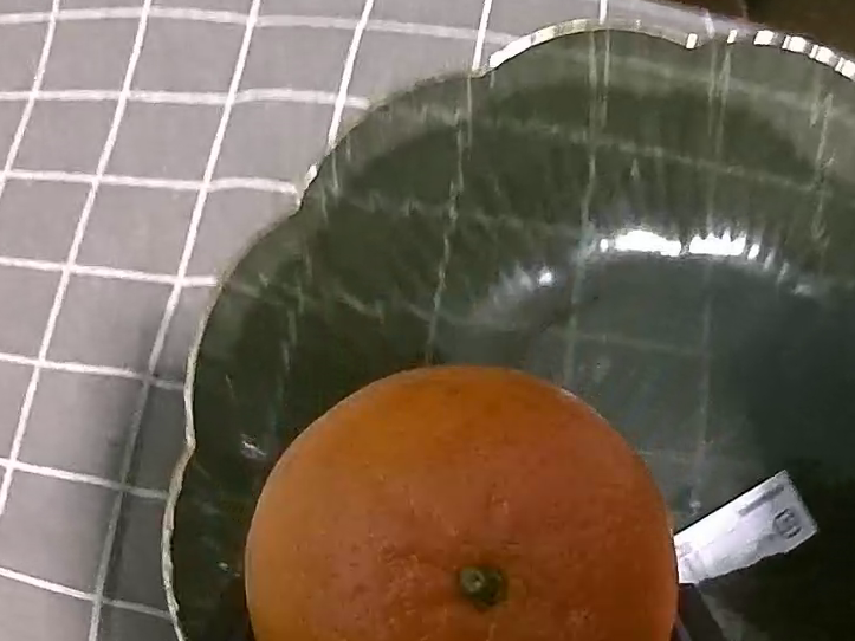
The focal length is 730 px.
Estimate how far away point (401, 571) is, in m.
0.084
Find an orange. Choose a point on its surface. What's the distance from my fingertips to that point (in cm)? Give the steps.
Where the fingertips would meet: pixel (456, 593), depth ≈ 13.1 cm
Orange: pixel (459, 554), depth ≈ 8.4 cm
Ahead = object depth − fingertip depth = 8.4 − 13.1 = -4.7 cm
Right of the fingertips ≈ 0.0 cm
Down from the fingertips ≈ -1.7 cm
Straight-line distance = √(ahead² + right² + down²) = √((-4.7)² + 0.0² + (-1.7)²) = 5.0 cm
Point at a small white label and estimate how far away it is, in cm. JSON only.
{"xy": [768, 522], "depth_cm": 18.5}
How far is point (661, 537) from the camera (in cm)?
9.8
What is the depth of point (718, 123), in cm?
20.1
